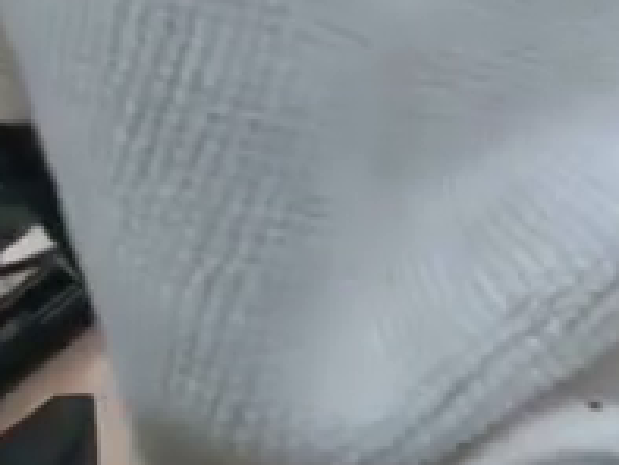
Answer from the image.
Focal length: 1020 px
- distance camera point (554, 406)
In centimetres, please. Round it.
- Roughly 8 centimetres from the viewpoint.
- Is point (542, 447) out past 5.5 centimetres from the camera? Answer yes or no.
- Yes.
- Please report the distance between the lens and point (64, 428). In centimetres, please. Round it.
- It's about 9 centimetres away.
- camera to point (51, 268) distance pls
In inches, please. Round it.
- It's about 26 inches away.
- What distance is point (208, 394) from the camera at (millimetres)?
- The camera is 87 millimetres from point (208, 394).
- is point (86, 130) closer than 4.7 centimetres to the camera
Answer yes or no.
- No.
